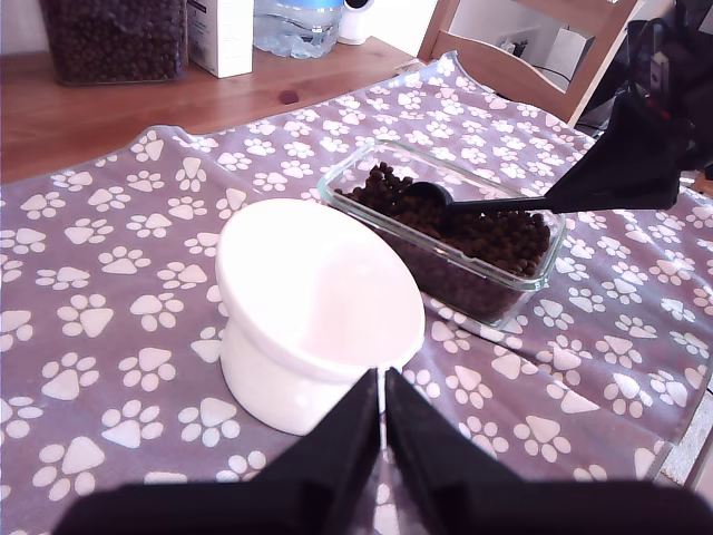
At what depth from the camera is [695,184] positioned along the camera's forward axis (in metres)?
0.661

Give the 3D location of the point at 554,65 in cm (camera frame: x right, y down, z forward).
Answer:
(75.3, -82.5, 200.7)

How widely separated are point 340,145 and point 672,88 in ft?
1.092

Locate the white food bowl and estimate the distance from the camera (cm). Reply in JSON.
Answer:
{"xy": [318, 301], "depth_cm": 32.2}

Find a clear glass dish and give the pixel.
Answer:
[494, 275]

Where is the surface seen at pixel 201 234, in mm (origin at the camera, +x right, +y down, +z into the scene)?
(-133, -32, 412)

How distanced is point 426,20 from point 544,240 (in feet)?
2.238

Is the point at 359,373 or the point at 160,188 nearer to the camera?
the point at 359,373

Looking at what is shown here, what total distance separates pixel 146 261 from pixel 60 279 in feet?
0.184

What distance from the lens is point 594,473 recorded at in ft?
1.009

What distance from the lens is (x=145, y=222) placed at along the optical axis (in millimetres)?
409

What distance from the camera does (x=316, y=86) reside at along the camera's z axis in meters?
0.679

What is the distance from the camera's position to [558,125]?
0.700 m

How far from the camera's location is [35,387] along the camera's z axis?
0.940 feet

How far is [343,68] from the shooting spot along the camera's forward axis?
0.741 metres

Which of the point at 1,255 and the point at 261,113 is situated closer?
the point at 1,255

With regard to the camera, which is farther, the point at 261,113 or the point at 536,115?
the point at 536,115

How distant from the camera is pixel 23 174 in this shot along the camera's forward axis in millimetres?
430

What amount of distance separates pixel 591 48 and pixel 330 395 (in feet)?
2.335
